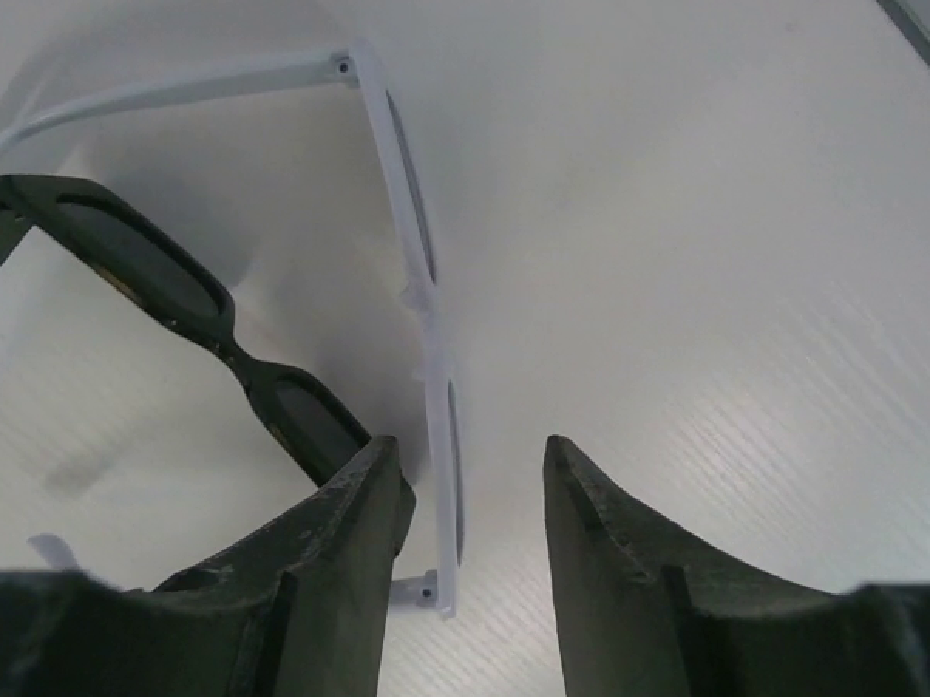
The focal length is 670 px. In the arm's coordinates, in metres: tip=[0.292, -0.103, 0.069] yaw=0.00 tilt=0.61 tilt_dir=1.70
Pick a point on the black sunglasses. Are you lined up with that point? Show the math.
Black sunglasses: at (181, 286)
Going straight down, the gripper lands at: (489, 368)
Offset right in the picture ≈ -0.084 m
Offset up in the picture ≈ 0.030 m
Picture right, in the arm's axes = (cos(yaw), sin(yaw)) = (cos(0.00), sin(0.00)) = (1.000, 0.000)
Picture up, in the arm's axes = (-sin(yaw), cos(yaw)) = (0.000, 1.000)
Move = offset right * picture right + offset up * picture up = -0.084 * (1.000, 0.000) + 0.030 * (0.000, 1.000) = (-0.084, 0.030) m
Target = tip + move = (0.292, -0.103) + (-0.084, 0.030) = (0.208, -0.073) m
Distance to move = sqrt((-0.084)^2 + 0.030^2) = 0.089 m
Lined up (within 0.02 m)? 0.089 >= 0.02, so no
